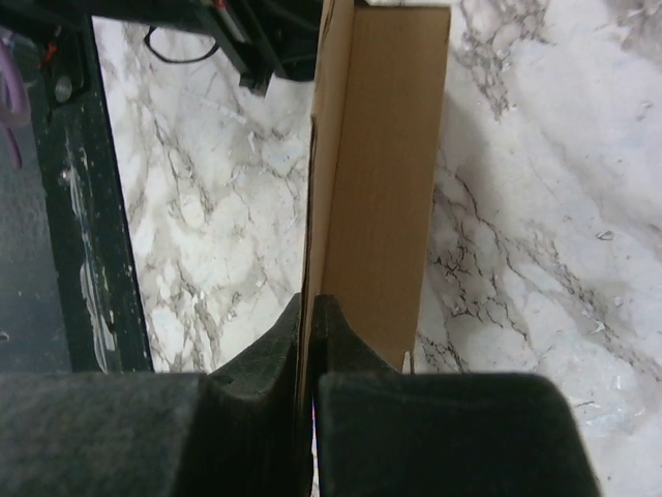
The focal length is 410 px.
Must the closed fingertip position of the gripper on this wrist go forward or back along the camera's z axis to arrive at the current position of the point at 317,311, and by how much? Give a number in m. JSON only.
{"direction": "back", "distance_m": 0.028}

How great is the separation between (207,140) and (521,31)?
28.0cm

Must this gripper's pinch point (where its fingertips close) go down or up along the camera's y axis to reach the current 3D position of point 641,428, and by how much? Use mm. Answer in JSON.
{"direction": "down", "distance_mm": 91}

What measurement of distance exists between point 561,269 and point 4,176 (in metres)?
0.657

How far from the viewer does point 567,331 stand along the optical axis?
0.264 meters

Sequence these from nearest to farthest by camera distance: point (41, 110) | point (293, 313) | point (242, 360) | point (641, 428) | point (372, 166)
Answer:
point (242, 360), point (293, 313), point (372, 166), point (641, 428), point (41, 110)

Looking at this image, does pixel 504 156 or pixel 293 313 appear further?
pixel 504 156

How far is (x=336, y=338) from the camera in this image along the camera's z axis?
0.324 ft

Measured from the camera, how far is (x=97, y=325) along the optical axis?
455 mm

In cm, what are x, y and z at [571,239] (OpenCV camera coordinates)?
(15.5, -0.7, 26.3)

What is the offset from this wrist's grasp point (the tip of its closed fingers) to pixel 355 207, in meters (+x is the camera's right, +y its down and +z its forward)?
(0.018, -0.039, 0.048)

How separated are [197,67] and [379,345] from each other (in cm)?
33.8

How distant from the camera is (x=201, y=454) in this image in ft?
0.104

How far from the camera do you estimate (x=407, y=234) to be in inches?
7.87

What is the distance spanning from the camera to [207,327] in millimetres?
390

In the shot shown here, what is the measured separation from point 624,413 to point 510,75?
9.13 inches

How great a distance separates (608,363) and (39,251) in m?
0.598

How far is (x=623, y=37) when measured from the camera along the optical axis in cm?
25.2

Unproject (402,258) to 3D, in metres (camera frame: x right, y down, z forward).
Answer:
(0.034, 0.004, 0.201)

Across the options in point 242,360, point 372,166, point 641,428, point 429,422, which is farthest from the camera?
point 641,428

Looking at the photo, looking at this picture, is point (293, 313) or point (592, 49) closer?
point (293, 313)

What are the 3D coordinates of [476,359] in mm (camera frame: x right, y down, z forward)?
(102, 77, 287)

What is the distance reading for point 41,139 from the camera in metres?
0.502

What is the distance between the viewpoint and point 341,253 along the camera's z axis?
0.198 meters

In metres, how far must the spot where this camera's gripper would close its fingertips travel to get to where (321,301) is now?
0.018
